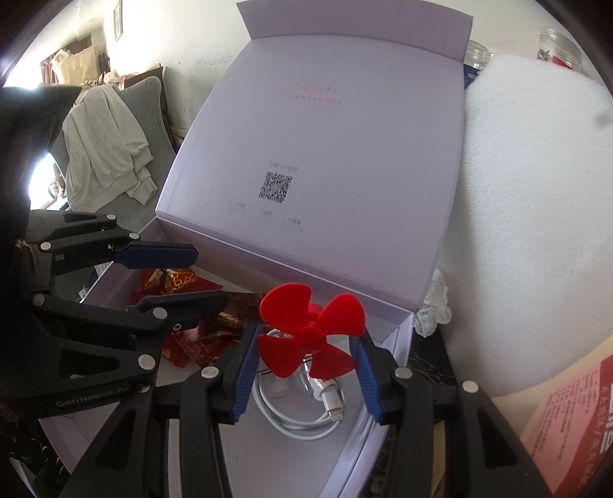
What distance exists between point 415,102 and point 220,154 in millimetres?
152

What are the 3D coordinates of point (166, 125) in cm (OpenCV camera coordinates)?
(-59.0, -59.6, 74.8)

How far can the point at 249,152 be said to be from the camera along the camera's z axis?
154 millimetres

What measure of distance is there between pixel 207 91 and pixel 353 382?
773 millimetres

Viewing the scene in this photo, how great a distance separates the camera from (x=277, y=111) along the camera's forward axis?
0.492ft

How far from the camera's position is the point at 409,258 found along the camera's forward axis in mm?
127

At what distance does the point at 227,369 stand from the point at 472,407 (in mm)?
88

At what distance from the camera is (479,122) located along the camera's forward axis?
0.108 m

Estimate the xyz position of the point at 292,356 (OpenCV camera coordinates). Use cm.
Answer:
(-0.6, 4.2, 10.2)

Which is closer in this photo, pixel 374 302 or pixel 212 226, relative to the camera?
pixel 374 302

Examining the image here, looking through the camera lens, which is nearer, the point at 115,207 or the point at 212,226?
the point at 212,226

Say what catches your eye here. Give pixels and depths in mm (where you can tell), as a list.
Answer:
- small red fan [310, 330]: 99 mm
- pale garment [111, 146]
- coiled white cable [299, 418]
- white foam sheet [536, 230]
- tan snack bag [575, 418]

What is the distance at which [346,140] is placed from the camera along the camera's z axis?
0.448 ft

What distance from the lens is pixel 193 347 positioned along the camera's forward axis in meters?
0.142

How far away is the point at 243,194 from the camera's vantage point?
0.153 m

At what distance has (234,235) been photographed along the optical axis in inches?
6.08

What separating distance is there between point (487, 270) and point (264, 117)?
0.189 meters
